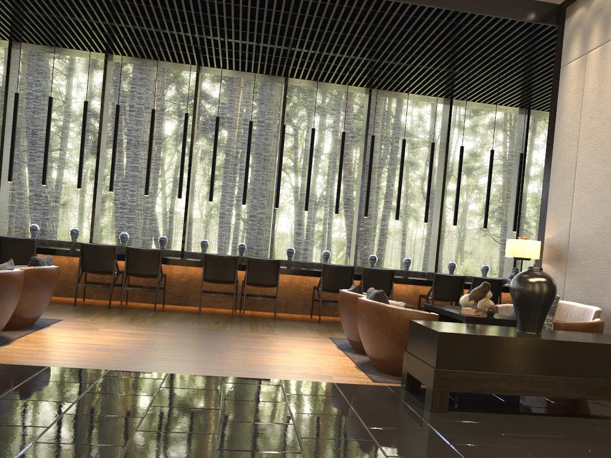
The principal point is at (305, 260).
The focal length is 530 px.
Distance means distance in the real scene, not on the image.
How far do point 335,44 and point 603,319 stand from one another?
5.07 meters

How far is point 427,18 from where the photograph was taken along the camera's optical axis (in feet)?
21.2

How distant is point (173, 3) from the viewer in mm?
7193

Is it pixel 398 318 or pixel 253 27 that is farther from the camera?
pixel 253 27

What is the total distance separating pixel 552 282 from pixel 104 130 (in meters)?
7.59

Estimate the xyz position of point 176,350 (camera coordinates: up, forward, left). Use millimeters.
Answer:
(-787, 4613, 1123)

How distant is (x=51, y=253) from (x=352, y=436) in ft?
19.4

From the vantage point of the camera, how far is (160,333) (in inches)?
213

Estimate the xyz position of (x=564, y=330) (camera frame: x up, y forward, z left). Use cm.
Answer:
(-60, 456, -223)

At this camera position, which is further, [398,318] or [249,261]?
[249,261]

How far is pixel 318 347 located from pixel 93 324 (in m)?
2.38

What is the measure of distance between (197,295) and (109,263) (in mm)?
1397

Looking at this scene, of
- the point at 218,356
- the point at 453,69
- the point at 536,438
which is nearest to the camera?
the point at 536,438

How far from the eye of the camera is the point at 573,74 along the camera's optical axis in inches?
235

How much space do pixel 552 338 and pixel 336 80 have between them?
21.8 ft

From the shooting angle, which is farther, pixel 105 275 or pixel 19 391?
pixel 105 275

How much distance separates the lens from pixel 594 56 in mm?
5627

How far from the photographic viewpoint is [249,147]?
25.9ft

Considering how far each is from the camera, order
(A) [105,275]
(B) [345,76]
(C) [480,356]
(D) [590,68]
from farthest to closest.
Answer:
(B) [345,76] → (A) [105,275] → (D) [590,68] → (C) [480,356]

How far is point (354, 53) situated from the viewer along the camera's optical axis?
838cm

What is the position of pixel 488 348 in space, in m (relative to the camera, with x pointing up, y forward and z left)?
(-0.57, 3.42, -1.18)

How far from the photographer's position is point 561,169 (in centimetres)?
605

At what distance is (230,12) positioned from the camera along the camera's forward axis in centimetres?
732
